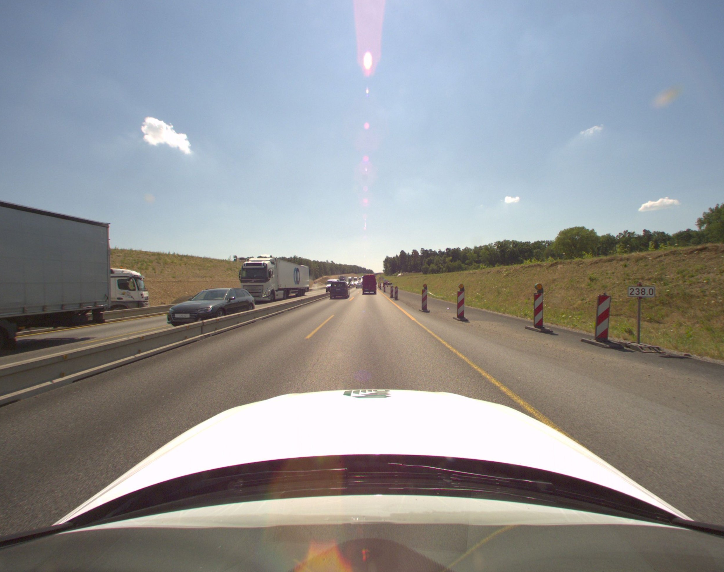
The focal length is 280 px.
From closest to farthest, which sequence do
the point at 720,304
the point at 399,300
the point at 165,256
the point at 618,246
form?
the point at 720,304
the point at 618,246
the point at 399,300
the point at 165,256

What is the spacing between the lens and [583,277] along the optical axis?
53.4 ft

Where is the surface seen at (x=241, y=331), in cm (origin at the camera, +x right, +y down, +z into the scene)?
(-404, 151, 955)

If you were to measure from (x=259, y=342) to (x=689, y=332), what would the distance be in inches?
494

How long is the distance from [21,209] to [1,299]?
220 cm

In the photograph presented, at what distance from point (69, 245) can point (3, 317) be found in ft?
7.63

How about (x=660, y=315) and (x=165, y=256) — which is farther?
(x=165, y=256)

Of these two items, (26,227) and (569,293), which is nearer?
(26,227)

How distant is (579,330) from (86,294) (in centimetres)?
1529

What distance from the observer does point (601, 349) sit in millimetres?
6427

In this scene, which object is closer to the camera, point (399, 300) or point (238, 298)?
point (238, 298)

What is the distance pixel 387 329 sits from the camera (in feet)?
30.9

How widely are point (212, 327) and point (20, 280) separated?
4374 millimetres

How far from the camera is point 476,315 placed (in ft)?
43.4

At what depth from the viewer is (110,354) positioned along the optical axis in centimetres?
536

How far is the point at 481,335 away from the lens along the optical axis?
8.20 meters

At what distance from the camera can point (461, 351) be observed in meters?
6.27

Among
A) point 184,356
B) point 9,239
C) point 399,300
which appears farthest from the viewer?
point 399,300

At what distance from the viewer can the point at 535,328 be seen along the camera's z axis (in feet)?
29.2

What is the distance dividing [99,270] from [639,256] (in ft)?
74.5

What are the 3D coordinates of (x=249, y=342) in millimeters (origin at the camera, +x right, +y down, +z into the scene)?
(-3006, 1487, 7629)

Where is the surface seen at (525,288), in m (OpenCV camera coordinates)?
(11.90, 0.16, 20.55)

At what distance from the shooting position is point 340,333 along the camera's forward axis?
8.88 metres
